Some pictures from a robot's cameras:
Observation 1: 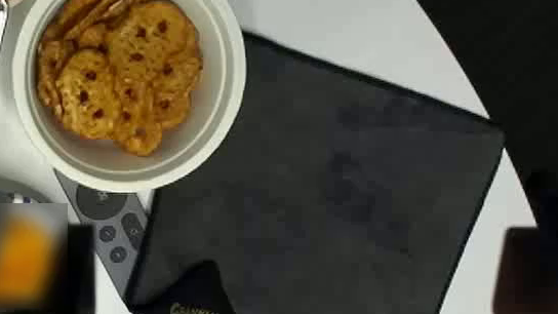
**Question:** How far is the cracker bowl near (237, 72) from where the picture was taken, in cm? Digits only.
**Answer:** 50.9

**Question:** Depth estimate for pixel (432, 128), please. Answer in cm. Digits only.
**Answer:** 66.2

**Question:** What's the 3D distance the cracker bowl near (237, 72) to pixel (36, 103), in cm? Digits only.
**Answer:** 13.5

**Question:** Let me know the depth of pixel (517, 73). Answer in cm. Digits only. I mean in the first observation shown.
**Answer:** 159.1

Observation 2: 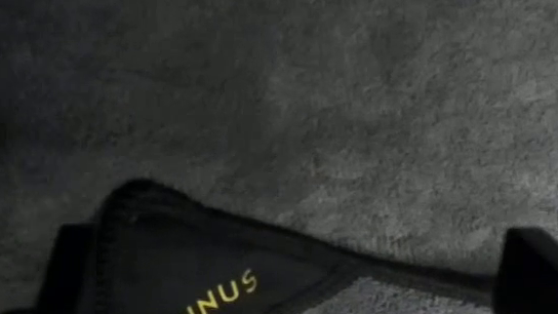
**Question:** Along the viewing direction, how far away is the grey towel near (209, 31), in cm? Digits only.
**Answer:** 18.9

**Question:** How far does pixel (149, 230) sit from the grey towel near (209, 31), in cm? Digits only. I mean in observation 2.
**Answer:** 5.3

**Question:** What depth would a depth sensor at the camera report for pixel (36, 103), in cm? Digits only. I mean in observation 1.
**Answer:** 47.4

